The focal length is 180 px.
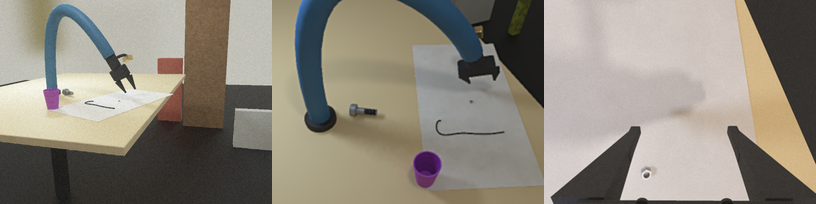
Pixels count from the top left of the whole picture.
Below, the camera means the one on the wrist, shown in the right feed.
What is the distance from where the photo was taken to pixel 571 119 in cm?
16.2

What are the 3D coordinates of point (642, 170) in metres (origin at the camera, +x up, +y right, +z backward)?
(-0.069, -0.037, -0.185)

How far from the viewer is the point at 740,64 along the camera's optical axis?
0.217m

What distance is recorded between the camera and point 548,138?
157mm

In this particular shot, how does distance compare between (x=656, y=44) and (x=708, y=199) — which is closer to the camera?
(x=656, y=44)

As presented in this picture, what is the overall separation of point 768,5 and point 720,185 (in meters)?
1.106

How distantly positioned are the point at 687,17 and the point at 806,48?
1.241 meters

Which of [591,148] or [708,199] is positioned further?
[708,199]

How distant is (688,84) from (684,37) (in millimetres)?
49

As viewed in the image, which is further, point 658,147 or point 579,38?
point 658,147

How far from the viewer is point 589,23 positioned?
16.2 cm

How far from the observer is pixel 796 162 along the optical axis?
262 mm

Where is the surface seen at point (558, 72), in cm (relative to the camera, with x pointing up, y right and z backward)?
(2.5, -10.3, -15.6)

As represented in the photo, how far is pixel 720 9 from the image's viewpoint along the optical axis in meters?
0.203

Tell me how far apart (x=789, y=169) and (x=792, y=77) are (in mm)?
1026

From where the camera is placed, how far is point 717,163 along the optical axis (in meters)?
0.215

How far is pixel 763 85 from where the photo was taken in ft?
0.765

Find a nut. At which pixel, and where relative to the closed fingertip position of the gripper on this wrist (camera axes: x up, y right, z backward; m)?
(647, 176), offset (-0.053, -0.036, -0.038)
